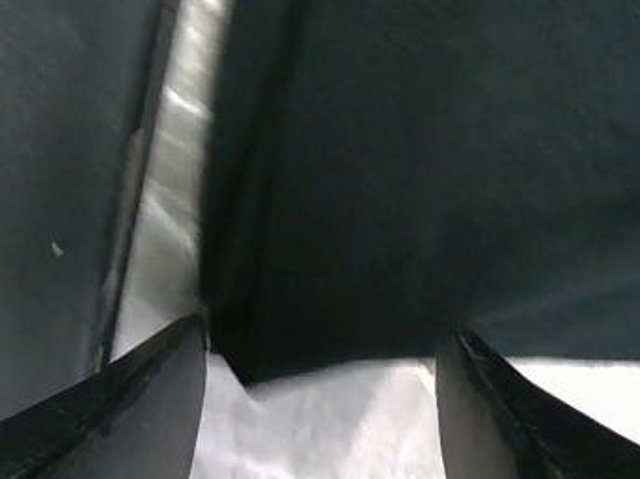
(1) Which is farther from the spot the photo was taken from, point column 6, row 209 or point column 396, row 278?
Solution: Point column 396, row 278, I'd say.
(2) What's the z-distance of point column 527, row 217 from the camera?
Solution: The depth is 6.0 inches.
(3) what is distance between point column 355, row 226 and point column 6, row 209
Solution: Roughly 2.5 inches in a straight line.
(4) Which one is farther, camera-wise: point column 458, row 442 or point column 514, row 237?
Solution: point column 514, row 237
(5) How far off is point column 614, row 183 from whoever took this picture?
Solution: Its depth is about 6.0 inches.
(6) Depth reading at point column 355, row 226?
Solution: Looks like 5.8 inches.
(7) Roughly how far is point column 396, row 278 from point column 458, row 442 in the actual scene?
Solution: That's roughly 1.8 inches.
